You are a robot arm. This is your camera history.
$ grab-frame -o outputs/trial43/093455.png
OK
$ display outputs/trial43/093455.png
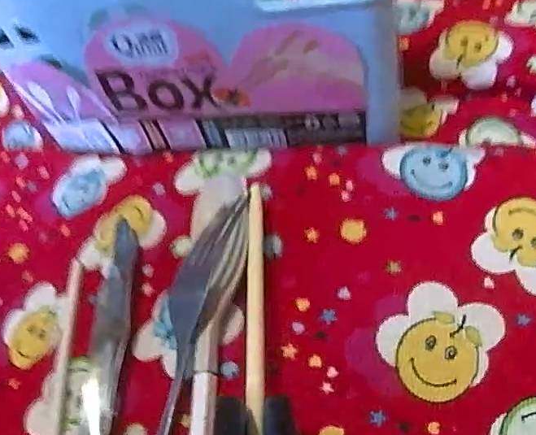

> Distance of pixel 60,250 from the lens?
Seen from the camera, pixel 60,250 lies at a depth of 21.4 cm.
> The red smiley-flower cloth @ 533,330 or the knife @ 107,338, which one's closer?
In the comparison between the knife @ 107,338 and the red smiley-flower cloth @ 533,330, the closer to the camera is the red smiley-flower cloth.
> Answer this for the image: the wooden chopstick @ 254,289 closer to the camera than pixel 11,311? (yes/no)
yes
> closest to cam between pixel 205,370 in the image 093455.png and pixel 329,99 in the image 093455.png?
Of pixel 205,370 in the image 093455.png and pixel 329,99 in the image 093455.png, the one in front from the camera's view is pixel 205,370 in the image 093455.png.
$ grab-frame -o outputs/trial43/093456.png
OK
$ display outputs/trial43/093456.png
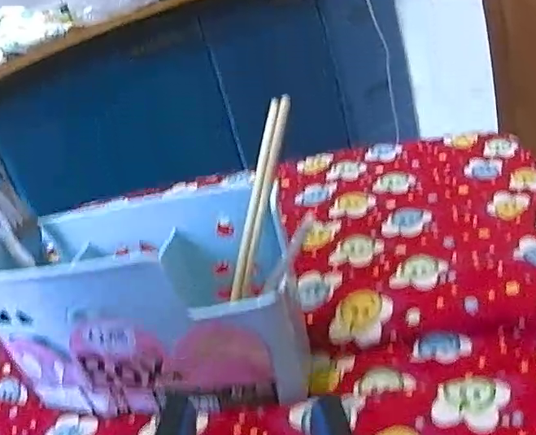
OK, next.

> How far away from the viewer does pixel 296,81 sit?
The depth of pixel 296,81 is 116.8 cm.
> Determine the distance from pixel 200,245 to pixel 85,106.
Between pixel 200,245 and pixel 85,106, the distance is 61.4 cm.
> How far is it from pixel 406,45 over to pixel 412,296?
Between pixel 406,45 and pixel 412,296, the distance is 138.7 cm.
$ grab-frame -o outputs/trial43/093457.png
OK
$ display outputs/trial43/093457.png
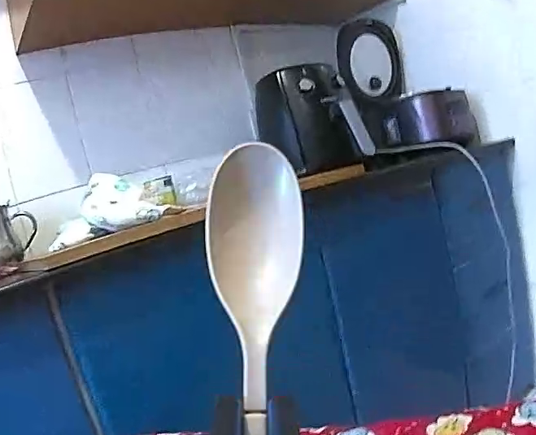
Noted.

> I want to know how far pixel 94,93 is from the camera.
Relative to the camera, pixel 94,93 sits at a depth of 120.3 cm.
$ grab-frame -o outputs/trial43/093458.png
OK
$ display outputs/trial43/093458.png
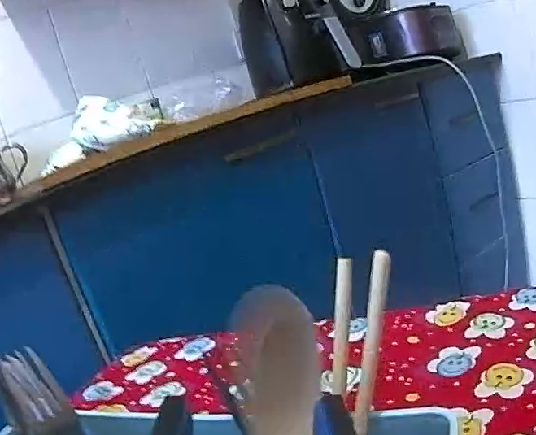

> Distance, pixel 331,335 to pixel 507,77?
Pixel 331,335 and pixel 507,77 sit about 119.3 cm from each other.
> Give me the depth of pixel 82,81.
In this image, the depth of pixel 82,81 is roughly 115.4 cm.
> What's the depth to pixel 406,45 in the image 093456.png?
From where the picture was taken, pixel 406,45 in the image 093456.png is about 149.8 cm away.
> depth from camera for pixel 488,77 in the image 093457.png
The distance from the camera to pixel 488,77 in the image 093457.png comes out to 131.9 cm.
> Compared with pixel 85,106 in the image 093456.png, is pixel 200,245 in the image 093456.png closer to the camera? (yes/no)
yes
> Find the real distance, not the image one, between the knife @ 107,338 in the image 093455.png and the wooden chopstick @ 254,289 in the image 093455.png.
The knife @ 107,338 in the image 093455.png and the wooden chopstick @ 254,289 in the image 093455.png sit about 6.3 cm from each other.
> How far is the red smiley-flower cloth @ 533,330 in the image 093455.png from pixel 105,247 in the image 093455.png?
From the red smiley-flower cloth @ 533,330 in the image 093455.png to pixel 105,247 in the image 093455.png it is 17.0 cm.
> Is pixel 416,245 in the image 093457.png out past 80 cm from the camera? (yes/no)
yes
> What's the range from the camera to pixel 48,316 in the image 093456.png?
From where the picture was taken, pixel 48,316 in the image 093456.png is about 24.9 cm away.
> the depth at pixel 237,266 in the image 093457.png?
The distance from the camera to pixel 237,266 in the image 093457.png comes out to 14.3 cm.
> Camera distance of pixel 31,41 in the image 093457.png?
The range from the camera to pixel 31,41 in the image 093457.png is 105.4 cm.
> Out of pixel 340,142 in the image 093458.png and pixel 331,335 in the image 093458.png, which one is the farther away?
Comparing pixel 340,142 in the image 093458.png with pixel 331,335 in the image 093458.png, the object at greater depth is pixel 340,142 in the image 093458.png.
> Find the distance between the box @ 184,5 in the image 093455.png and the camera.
From the lens, the box @ 184,5 in the image 093455.png is about 16.2 cm away.
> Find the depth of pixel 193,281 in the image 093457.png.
Pixel 193,281 in the image 093457.png sits 74.9 cm from the camera.
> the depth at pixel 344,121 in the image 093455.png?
Pixel 344,121 in the image 093455.png lies at roughly 20.0 cm from the camera.
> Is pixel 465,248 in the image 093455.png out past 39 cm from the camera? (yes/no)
no
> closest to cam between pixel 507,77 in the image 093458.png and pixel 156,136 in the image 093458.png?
Between pixel 507,77 in the image 093458.png and pixel 156,136 in the image 093458.png, the one that comes first in depth is pixel 156,136 in the image 093458.png.
